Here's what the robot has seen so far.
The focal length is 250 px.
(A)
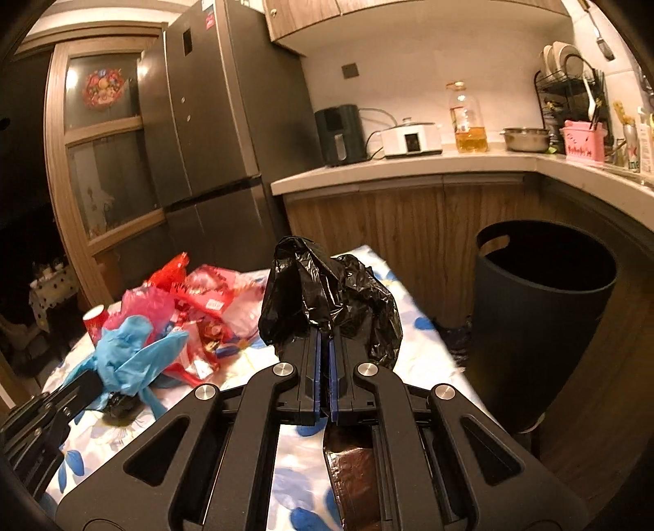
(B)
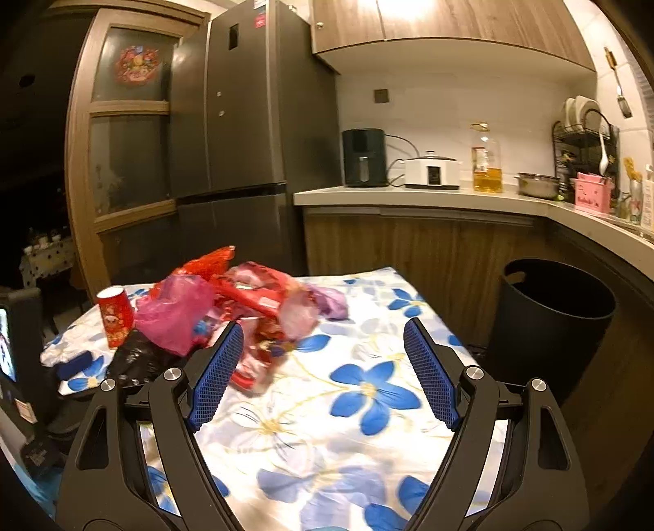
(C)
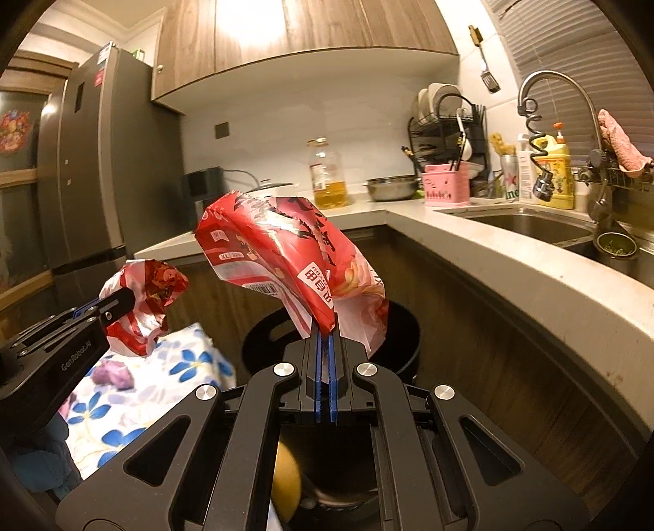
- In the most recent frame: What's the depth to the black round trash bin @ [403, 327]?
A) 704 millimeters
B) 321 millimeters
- B
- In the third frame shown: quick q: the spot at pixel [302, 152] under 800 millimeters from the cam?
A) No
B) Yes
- A
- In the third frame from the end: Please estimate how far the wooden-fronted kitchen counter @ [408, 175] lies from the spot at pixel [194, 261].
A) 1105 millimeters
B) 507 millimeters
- A
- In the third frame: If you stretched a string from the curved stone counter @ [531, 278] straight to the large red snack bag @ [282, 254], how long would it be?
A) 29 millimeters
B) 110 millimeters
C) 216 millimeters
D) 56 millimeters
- C
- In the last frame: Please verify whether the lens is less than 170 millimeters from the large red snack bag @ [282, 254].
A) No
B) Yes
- B
